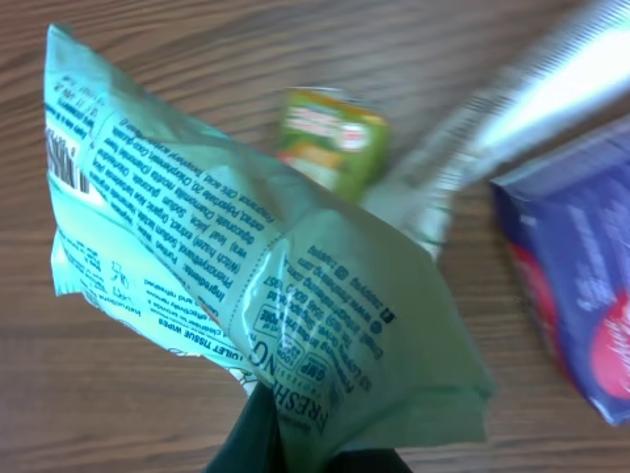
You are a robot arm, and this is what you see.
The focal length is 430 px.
> From where this photo was taken, how far away is the surface at [302, 95]? In m, please. Format: JSON
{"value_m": 0.220}
> Please report the distance between the lens and the surface at [189, 393]. In m, please. Format: JSON
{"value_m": 0.309}
> Less than 0.34 m between the lens and the surface at [441, 246]? Format: JSON
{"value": true}
